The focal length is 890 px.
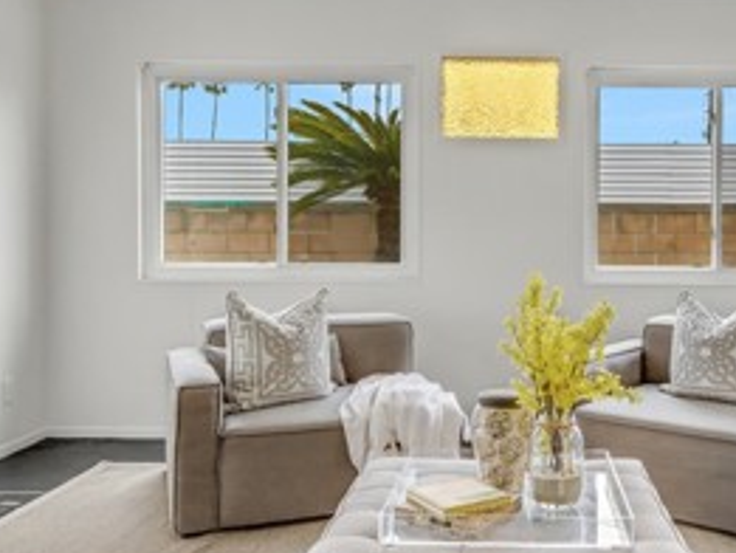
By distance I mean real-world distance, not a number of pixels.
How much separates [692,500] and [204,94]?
11.1ft

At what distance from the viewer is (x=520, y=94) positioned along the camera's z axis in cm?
469

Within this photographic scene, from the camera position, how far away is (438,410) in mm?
3488

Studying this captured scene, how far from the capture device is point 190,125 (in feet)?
16.9

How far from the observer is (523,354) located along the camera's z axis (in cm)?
229

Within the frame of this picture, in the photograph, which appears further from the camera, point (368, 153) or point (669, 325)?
point (368, 153)

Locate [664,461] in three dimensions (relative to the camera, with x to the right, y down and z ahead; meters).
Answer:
(1.14, 0.71, 3.32)

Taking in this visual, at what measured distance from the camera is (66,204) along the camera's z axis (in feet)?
16.7

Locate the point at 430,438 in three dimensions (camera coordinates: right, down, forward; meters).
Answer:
(0.25, 0.62, 3.43)

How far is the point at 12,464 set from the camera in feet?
15.2

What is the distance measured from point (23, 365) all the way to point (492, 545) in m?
3.52

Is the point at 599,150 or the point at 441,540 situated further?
the point at 599,150

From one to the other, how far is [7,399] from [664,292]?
343 cm

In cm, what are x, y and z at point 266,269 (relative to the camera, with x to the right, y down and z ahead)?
(-53, -5, 503)

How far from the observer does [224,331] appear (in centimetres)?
410

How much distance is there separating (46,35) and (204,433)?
2748 mm

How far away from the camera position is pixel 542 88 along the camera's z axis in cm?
467

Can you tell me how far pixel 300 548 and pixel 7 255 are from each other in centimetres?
242

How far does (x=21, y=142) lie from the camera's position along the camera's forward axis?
4.87 m

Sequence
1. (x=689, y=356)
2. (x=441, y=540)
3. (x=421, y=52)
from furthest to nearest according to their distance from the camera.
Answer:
(x=421, y=52)
(x=689, y=356)
(x=441, y=540)

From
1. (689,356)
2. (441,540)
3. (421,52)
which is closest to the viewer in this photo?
(441,540)

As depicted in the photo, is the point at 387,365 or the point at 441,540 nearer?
the point at 441,540

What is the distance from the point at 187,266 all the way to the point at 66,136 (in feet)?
3.08
